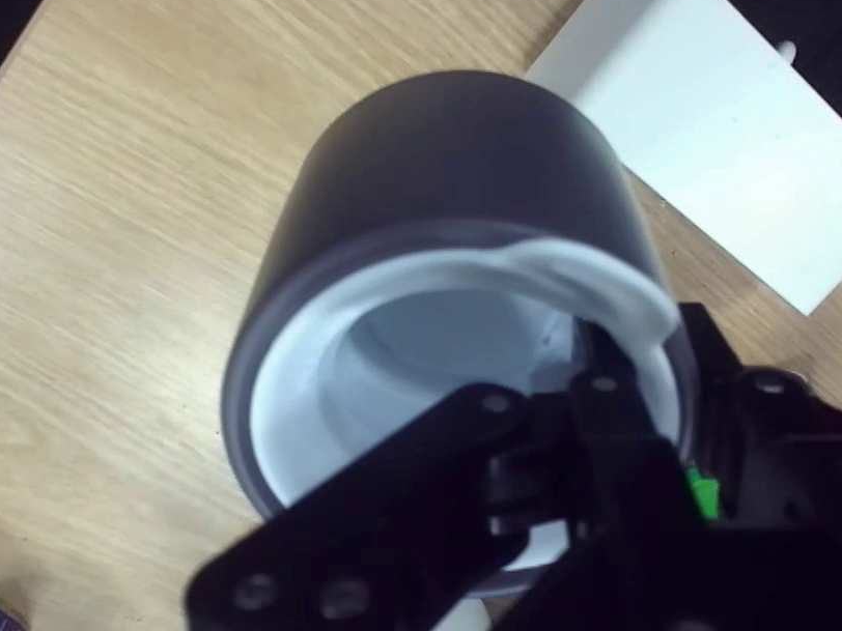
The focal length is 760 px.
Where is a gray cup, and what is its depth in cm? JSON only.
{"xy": [461, 244], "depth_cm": 12.9}
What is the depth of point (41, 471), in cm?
39.2
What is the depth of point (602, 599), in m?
0.08
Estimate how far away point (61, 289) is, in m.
0.36
